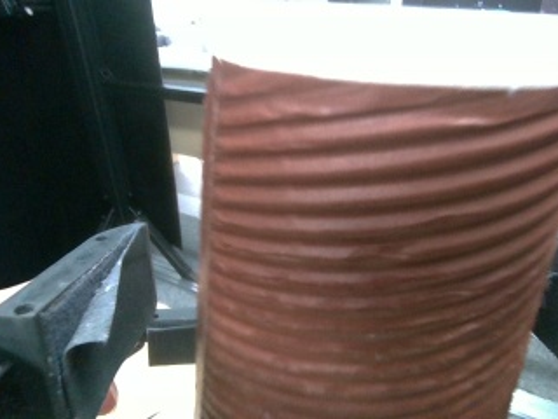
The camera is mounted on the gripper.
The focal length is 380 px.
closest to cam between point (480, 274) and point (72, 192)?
point (480, 274)
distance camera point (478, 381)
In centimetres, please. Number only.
7
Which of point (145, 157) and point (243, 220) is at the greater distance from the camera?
point (145, 157)
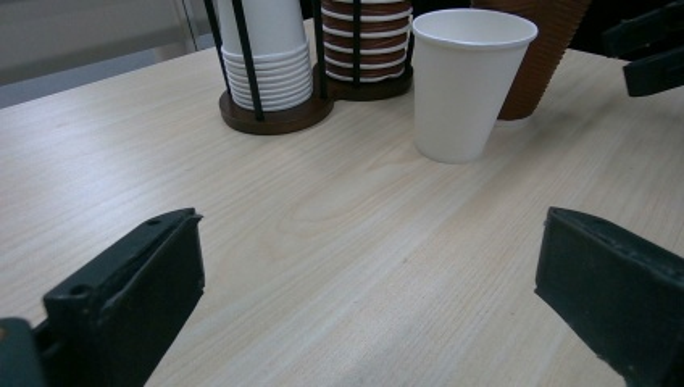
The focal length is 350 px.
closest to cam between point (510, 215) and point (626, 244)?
point (626, 244)
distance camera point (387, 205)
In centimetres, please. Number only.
23
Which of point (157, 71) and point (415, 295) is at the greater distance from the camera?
point (157, 71)
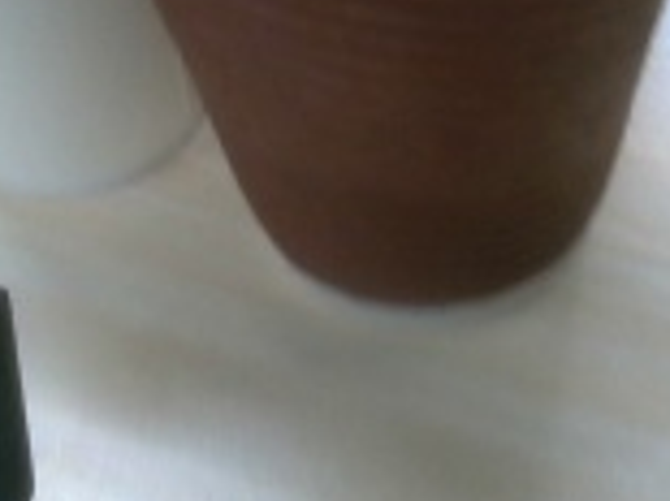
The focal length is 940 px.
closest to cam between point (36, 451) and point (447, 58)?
point (447, 58)
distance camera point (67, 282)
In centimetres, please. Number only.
18
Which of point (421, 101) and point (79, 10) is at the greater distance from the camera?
point (79, 10)
